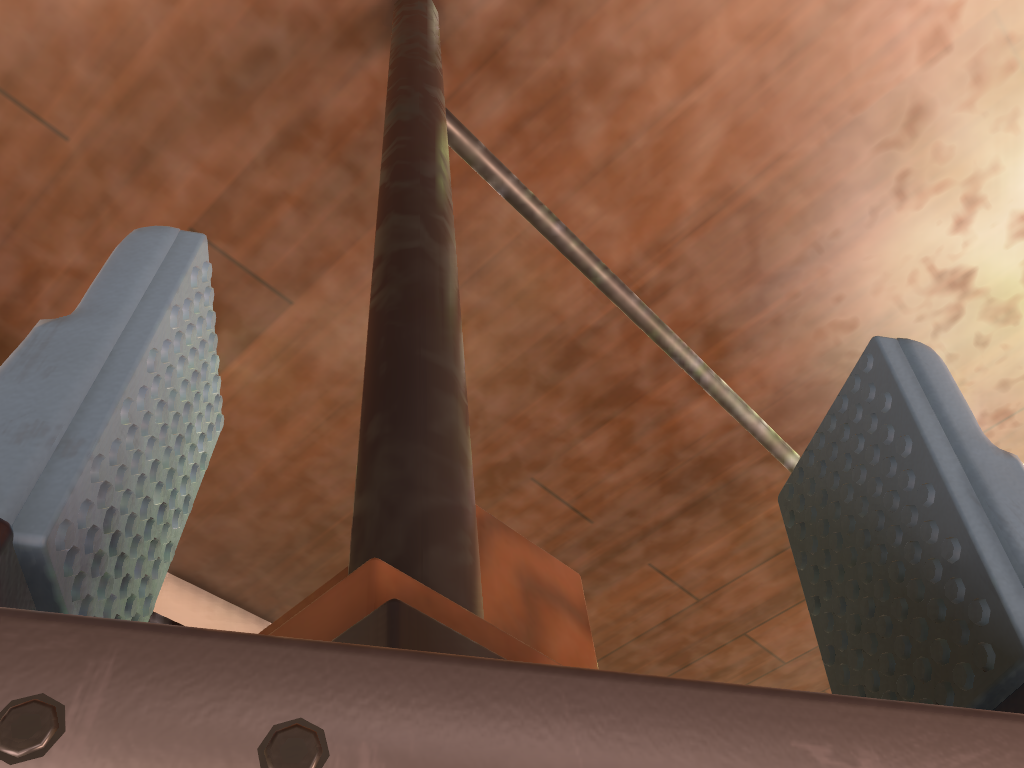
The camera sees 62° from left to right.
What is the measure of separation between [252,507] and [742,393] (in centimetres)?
69.5

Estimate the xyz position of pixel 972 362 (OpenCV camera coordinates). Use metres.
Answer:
(0.621, -0.029, 1.139)

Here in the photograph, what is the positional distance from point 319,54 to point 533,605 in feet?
2.199

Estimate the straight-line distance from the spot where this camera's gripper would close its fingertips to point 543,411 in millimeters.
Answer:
994

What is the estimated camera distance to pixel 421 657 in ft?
0.216

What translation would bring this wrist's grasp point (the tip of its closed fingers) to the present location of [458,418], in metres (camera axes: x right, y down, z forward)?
(-0.023, 0.013, 0.189)

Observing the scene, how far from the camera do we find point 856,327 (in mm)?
1084

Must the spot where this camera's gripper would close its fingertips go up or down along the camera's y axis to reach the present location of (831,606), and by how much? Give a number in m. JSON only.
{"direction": "down", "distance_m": 0.033}

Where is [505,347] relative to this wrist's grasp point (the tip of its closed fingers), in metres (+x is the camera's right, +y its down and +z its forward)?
(-0.011, -0.045, 0.923)

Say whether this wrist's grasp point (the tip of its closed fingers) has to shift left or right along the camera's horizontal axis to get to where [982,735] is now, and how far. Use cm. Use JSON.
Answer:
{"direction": "right", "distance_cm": 3.6}

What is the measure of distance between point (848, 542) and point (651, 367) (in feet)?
3.222

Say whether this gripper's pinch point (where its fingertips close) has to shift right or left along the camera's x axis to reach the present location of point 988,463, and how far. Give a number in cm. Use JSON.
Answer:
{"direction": "right", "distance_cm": 5.7}

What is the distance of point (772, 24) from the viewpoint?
0.841 m

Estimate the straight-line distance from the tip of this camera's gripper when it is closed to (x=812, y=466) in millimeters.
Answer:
48

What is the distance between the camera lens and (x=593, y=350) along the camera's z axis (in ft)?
3.508

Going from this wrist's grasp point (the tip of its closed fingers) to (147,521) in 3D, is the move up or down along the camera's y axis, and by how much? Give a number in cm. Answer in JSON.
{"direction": "down", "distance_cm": 1.7}

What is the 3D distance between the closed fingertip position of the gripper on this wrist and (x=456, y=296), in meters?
0.273

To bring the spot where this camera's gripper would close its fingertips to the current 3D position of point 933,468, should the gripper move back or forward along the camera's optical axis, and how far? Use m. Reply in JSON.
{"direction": "back", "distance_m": 0.026}

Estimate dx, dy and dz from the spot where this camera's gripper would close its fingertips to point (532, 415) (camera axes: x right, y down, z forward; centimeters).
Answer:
(2.5, 4.2, 99.5)

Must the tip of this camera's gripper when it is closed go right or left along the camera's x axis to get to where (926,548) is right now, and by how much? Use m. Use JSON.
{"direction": "right", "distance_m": 0.048}
